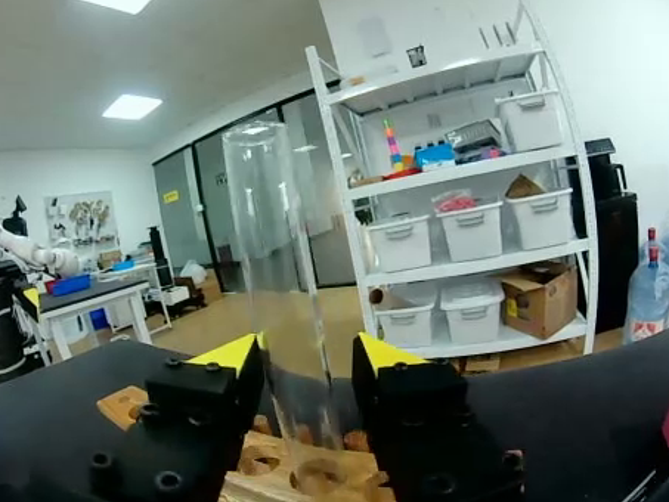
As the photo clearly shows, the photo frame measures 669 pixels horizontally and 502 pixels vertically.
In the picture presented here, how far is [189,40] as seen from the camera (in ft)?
6.913

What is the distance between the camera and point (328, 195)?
343.1 cm

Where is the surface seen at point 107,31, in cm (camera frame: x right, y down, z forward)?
(-183.1, -173.6, 153.3)

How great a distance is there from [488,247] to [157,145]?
494.0 centimetres

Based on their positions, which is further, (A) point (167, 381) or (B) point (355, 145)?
(B) point (355, 145)

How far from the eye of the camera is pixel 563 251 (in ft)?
3.566

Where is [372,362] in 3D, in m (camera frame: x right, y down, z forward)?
(0.012, 0.034, 0.089)

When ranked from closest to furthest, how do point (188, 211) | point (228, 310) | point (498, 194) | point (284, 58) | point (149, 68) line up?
1. point (498, 194)
2. point (149, 68)
3. point (284, 58)
4. point (228, 310)
5. point (188, 211)

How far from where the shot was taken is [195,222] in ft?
13.670

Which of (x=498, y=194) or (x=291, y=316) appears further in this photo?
(x=498, y=194)

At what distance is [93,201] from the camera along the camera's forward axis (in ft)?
11.641

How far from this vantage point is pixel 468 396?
0.233 metres

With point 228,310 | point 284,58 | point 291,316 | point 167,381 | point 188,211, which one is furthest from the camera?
point 188,211

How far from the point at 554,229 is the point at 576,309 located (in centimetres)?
48.7

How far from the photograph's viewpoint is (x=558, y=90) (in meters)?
0.933

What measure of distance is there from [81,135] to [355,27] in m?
4.026

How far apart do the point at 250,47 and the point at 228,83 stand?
76.3 cm

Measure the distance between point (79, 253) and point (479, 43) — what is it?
4.967 metres

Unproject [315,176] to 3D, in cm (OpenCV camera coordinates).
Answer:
(-21.2, -83.2, 342.1)

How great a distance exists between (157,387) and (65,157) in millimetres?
5114

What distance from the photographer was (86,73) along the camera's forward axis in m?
1.925

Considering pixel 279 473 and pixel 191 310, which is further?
pixel 191 310

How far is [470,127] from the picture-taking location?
1.274m
